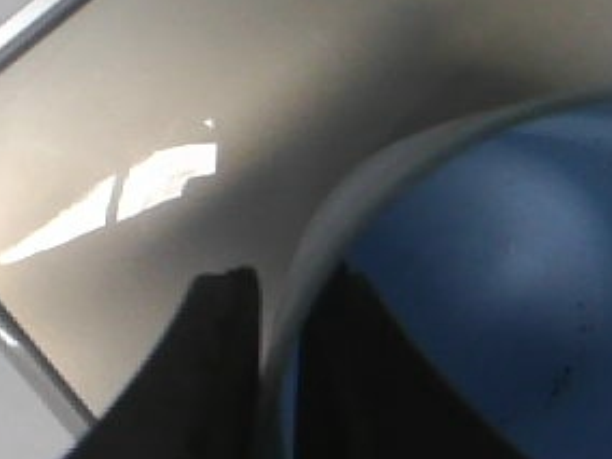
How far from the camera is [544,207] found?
0.185 meters

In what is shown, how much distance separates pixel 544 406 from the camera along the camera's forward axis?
0.191 metres

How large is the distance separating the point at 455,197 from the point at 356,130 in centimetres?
2.4

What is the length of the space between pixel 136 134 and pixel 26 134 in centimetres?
1.8

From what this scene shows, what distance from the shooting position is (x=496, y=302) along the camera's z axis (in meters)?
0.191

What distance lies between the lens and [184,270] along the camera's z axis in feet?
0.582

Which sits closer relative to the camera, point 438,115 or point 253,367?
point 253,367

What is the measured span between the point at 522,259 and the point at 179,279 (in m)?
0.060

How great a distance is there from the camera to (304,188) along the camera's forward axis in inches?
6.91

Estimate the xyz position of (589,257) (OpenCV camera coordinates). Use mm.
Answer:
(48, 5, 185)

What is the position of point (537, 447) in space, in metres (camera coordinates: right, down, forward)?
(0.040, 0.037, 0.189)

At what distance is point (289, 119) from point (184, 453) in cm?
9.7

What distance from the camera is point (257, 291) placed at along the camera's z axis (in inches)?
4.84

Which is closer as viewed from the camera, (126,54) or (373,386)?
(373,386)

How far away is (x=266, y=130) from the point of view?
0.571 feet

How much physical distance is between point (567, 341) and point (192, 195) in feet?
0.231

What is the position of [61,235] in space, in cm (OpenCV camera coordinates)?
(-4.1, 0.1, 17.6)

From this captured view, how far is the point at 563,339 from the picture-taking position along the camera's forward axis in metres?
0.190

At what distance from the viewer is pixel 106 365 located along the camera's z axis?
7.06 inches

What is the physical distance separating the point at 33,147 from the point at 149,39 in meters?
0.026
